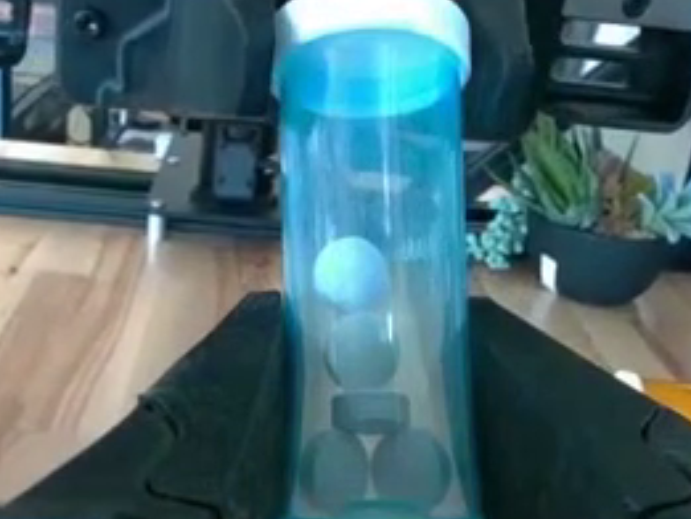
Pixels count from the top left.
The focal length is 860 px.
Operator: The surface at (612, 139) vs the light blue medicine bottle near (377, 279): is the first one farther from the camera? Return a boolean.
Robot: True
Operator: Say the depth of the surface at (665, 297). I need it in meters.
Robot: 0.630
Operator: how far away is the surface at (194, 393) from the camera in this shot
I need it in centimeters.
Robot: 7.7
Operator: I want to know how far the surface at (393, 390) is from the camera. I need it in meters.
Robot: 0.093
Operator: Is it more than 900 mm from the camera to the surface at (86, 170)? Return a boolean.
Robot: False
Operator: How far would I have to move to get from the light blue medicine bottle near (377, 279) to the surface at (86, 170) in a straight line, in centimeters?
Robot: 62.4
